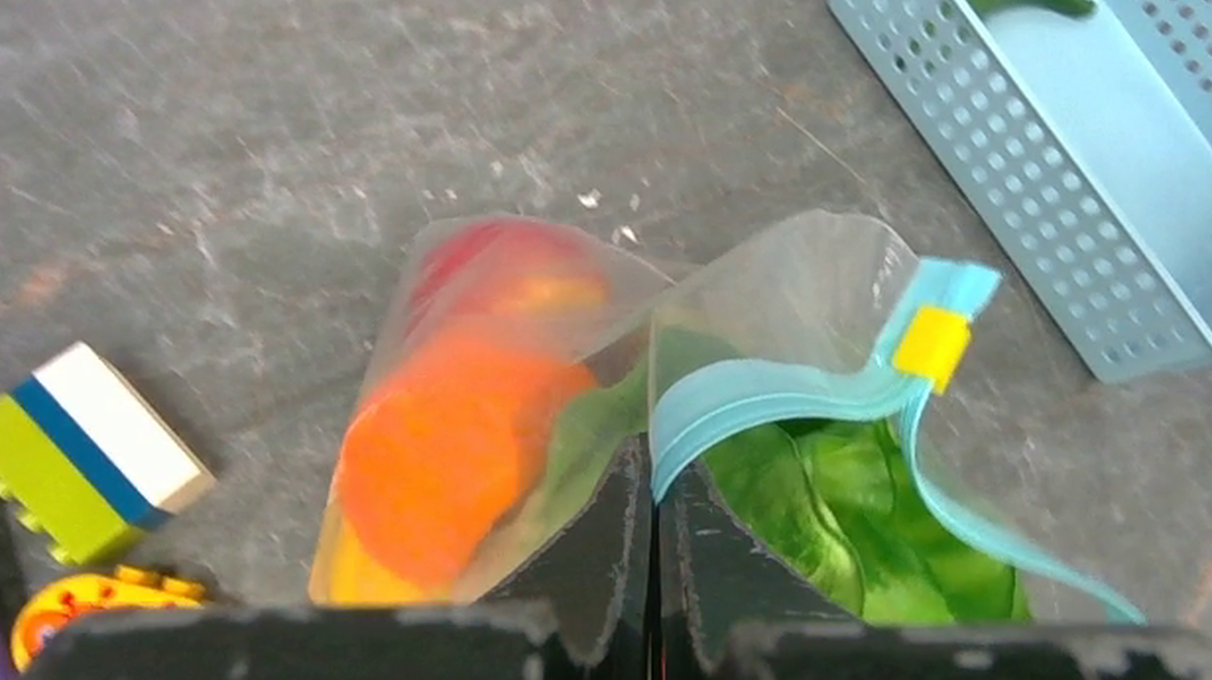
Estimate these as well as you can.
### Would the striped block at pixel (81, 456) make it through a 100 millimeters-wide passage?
yep

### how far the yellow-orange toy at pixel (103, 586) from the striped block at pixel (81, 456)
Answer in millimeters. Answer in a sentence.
Measured in 3D, the distance from the yellow-orange toy at pixel (103, 586) to the striped block at pixel (81, 456) is 46 millimeters.

